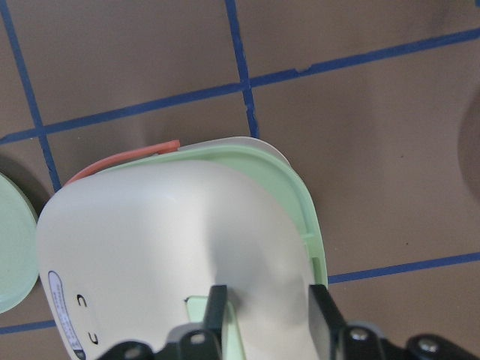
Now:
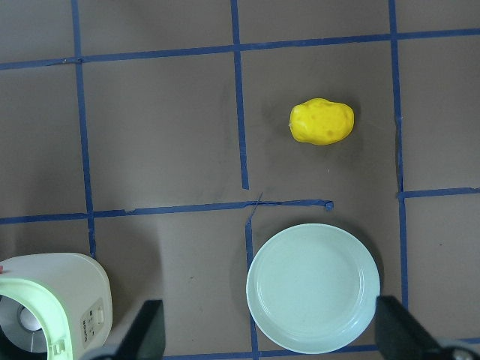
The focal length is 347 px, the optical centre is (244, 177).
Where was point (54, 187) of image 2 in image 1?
[188, 50]
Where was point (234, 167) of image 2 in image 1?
out of view
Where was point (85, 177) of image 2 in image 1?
[231, 27]
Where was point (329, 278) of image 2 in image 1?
out of view
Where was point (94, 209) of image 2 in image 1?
[250, 75]
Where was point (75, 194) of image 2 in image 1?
[220, 57]
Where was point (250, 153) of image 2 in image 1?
out of view
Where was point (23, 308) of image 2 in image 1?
hidden
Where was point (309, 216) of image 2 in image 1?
out of view
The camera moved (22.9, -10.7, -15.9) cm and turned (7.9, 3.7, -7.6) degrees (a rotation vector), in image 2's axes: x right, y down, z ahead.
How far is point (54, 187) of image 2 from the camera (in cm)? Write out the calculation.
In image 1: (188, 50)
Lens distortion: small
Corrected for the turn = (188, 50) rotated by (-7.9, -3.7, 7.6) degrees = (181, 93)
Shift in x = 181 - 54 = 127 px
Pixels from centre = 181 - 244 = -63 px
Depth = (focal length × move right - pixels from centre × move ahead) / shift = (347 × 22.9 - (-63) × (-15.9)) / 127 = (7946.3 - 1001.7) / 127 = 6944.6 / 127 = 54.7 cm
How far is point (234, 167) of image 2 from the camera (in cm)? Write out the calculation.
In image 1: out of view, so can't triangulate
Estimated depth ≈ 53.6 cm
